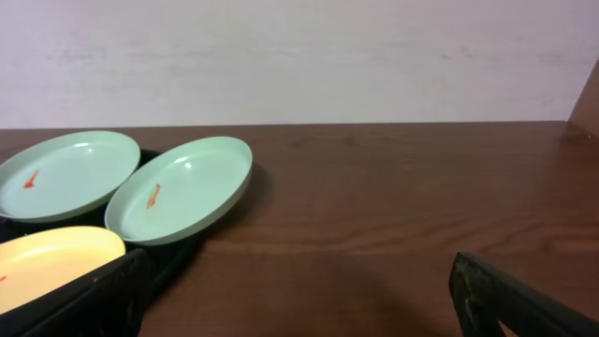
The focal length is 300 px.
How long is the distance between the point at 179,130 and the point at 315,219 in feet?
1.193

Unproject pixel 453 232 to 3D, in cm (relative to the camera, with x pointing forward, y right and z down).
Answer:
(34.1, 17.7, 7.4)

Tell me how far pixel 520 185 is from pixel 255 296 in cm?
38.4

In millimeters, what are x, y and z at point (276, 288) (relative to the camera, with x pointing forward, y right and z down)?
(283, -19, 114)

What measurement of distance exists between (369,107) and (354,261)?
1.165ft

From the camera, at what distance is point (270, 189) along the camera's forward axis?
42.0 centimetres

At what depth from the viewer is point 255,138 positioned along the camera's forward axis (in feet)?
1.831

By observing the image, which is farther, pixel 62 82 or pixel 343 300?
pixel 62 82

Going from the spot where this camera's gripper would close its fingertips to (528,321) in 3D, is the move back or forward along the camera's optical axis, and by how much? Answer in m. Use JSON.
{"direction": "back", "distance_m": 0.030}

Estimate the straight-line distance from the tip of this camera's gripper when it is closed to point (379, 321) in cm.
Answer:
19.8

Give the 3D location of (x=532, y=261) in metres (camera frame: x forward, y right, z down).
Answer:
(0.303, 0.237, 0.095)

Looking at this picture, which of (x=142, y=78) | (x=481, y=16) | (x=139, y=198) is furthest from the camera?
(x=142, y=78)

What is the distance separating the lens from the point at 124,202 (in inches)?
14.54

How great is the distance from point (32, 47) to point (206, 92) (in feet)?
1.006

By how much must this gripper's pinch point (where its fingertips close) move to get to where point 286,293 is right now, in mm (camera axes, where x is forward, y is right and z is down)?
(184, -9, 81)

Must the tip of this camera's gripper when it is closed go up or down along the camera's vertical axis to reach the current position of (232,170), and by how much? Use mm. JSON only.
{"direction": "up", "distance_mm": 30}

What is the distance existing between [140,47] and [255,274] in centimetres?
45.5

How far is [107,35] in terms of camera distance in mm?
519

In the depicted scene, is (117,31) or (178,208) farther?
(117,31)

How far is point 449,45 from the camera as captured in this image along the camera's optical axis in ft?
1.719

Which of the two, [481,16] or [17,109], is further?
[17,109]

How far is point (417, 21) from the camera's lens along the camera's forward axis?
50.5cm

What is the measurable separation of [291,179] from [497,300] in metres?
0.371

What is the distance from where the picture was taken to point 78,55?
0.537 m

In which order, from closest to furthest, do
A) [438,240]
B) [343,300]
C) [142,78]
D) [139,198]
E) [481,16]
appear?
[343,300]
[438,240]
[139,198]
[481,16]
[142,78]

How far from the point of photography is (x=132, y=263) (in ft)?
0.281

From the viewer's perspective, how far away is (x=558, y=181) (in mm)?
423
